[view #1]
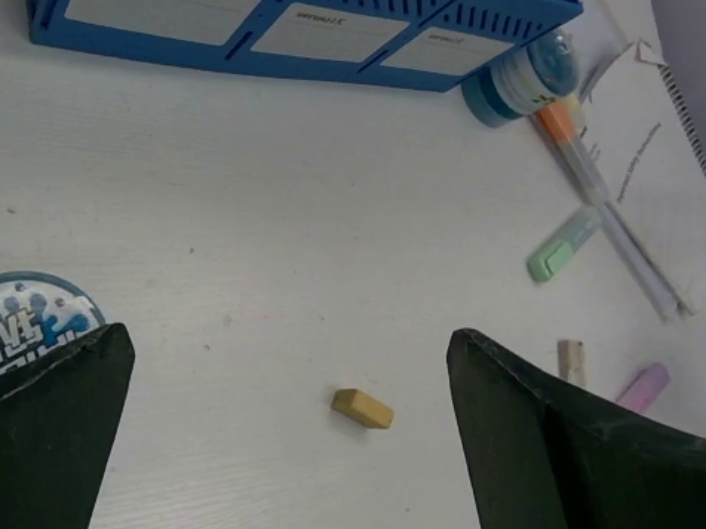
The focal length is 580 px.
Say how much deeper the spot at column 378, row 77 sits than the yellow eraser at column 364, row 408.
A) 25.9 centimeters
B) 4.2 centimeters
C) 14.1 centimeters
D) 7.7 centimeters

D

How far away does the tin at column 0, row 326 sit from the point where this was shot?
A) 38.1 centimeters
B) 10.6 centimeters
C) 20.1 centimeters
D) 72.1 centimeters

C

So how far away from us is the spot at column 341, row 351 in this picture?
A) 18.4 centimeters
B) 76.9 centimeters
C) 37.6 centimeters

C

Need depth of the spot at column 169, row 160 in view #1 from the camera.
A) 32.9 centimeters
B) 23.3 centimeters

A

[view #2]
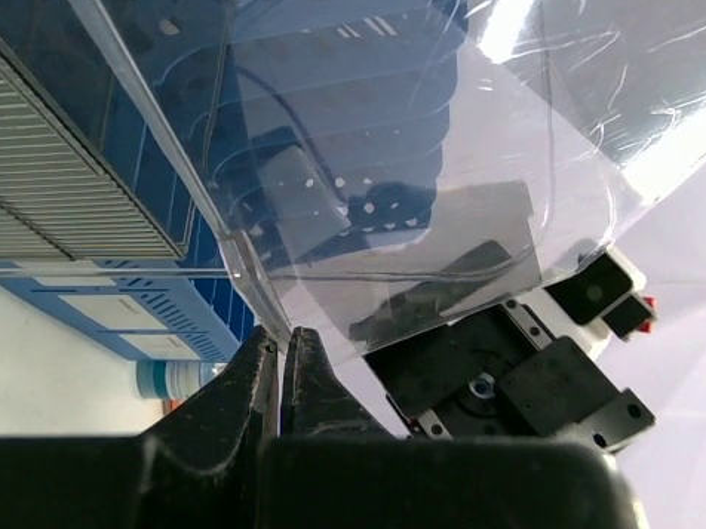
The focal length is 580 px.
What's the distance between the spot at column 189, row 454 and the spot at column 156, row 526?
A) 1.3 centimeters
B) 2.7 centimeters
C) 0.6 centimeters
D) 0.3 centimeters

B

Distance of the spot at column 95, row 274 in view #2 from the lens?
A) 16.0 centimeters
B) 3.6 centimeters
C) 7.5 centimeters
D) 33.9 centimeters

D

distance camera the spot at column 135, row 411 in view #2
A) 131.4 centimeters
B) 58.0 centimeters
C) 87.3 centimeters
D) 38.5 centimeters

B

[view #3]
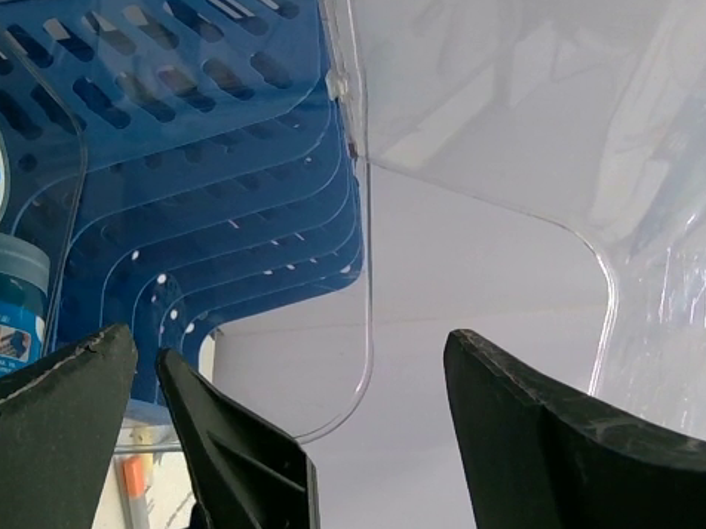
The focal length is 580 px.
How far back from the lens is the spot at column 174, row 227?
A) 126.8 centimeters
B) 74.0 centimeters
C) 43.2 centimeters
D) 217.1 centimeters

C

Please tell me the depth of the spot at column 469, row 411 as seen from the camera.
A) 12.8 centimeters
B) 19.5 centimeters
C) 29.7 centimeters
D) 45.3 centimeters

A

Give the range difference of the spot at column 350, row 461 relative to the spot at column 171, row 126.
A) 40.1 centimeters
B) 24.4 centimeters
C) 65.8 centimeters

C

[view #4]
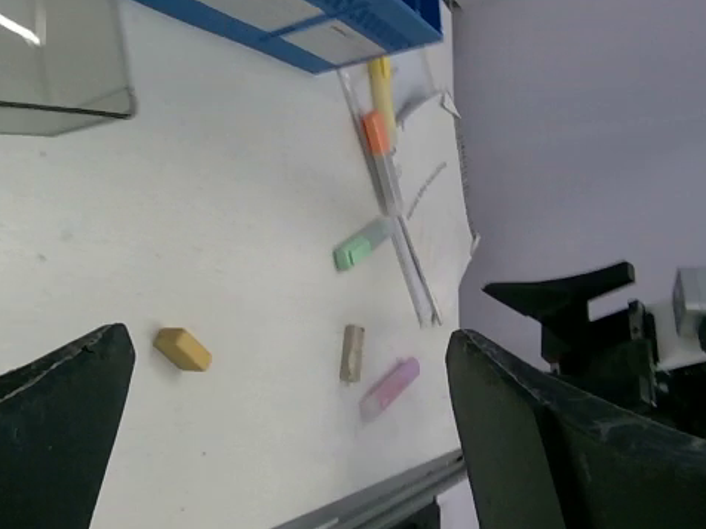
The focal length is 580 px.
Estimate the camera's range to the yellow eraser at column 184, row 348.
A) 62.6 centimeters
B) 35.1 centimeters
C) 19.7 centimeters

B

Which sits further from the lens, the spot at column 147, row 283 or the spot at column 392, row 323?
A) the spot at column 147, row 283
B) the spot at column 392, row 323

B

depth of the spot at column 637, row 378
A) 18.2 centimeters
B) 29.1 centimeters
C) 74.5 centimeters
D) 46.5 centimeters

D

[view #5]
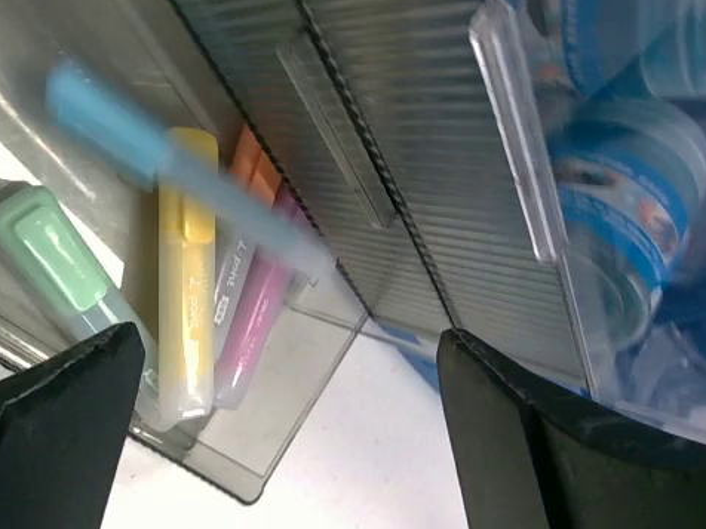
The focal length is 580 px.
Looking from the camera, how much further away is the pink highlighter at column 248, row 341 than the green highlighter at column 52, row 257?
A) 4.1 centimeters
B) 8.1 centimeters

B

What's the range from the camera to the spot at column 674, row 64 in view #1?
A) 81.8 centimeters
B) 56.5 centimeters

A

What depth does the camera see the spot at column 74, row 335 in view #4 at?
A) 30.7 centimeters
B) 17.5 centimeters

A

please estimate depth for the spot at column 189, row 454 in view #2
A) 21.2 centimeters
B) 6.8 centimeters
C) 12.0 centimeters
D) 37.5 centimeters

B

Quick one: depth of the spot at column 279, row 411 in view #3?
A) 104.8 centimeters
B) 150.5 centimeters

A

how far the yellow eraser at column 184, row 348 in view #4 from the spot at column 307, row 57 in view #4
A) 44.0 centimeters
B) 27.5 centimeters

B

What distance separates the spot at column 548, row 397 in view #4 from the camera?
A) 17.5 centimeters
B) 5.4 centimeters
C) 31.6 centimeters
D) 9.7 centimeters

D

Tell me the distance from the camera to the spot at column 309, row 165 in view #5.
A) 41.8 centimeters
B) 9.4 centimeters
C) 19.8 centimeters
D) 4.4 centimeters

C

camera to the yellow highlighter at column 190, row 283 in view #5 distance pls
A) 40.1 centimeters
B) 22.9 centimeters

B

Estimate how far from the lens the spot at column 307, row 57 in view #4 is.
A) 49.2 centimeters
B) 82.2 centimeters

A

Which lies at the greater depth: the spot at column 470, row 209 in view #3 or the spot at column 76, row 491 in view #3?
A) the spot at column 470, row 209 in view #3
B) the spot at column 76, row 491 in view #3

A

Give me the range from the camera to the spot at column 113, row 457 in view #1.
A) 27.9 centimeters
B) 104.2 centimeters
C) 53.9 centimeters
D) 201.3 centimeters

A

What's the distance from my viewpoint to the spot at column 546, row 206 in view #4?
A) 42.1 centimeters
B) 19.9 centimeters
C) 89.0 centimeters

C

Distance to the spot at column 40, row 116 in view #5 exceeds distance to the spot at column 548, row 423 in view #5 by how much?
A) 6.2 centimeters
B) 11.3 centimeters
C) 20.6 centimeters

B

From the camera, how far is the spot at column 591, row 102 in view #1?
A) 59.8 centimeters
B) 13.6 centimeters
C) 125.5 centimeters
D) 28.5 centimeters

A

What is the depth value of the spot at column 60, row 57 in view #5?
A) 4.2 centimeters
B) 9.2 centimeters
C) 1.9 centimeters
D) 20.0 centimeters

D

